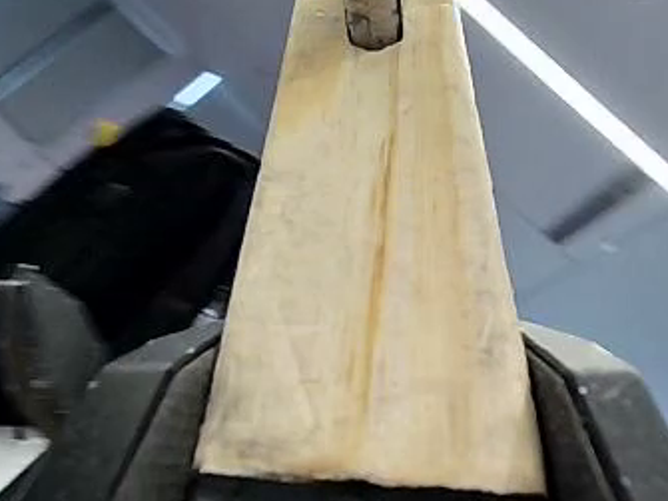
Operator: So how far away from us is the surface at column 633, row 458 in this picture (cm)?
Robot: 5.6
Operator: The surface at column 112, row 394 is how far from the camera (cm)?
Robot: 7.2
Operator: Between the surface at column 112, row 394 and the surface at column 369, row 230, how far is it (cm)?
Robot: 4.4
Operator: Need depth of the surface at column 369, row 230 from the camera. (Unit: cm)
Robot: 9.6
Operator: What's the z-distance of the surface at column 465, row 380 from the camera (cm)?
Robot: 7.6
